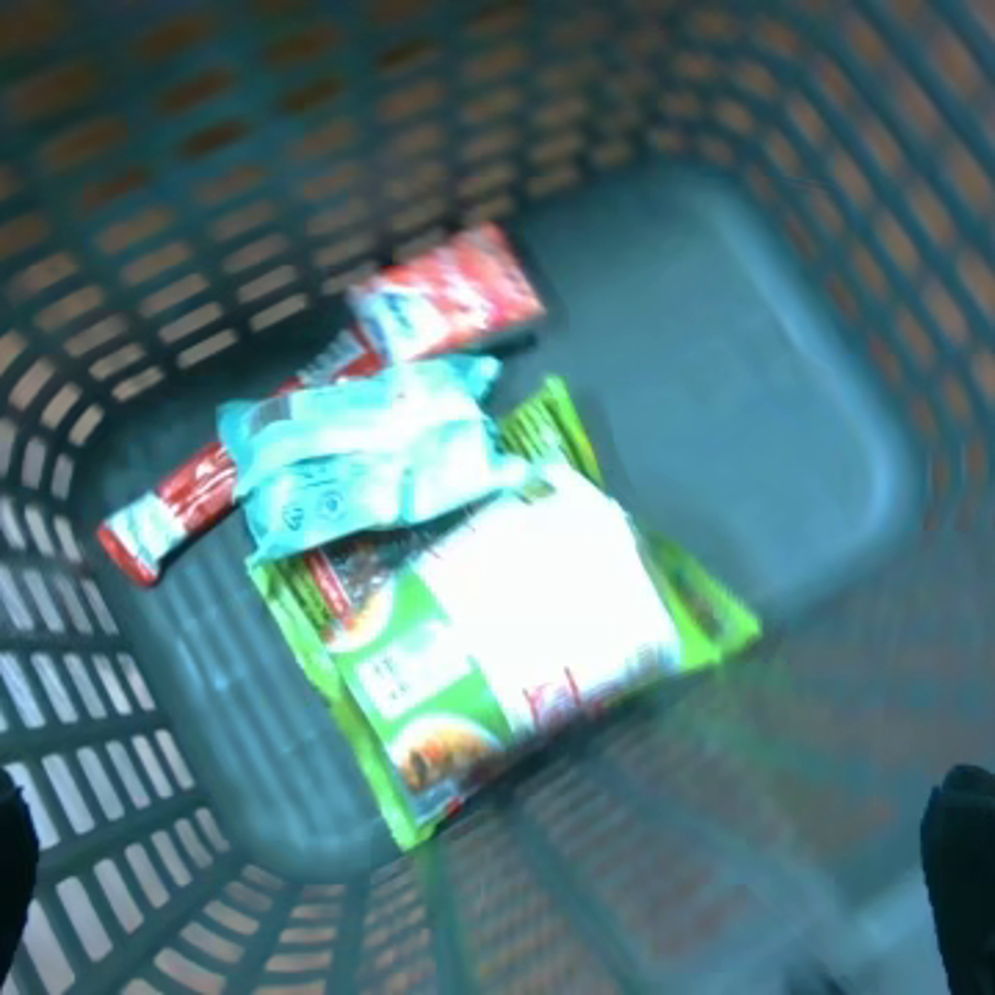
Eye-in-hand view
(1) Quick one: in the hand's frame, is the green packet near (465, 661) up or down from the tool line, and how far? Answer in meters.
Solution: Down: 0.115 m.
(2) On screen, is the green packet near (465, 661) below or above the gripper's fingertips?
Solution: Above.
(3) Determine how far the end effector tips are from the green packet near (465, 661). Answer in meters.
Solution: 0.218 m.
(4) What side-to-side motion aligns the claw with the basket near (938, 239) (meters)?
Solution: Right: 0.182 m.
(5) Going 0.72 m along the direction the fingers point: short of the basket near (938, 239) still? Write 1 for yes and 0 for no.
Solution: 0
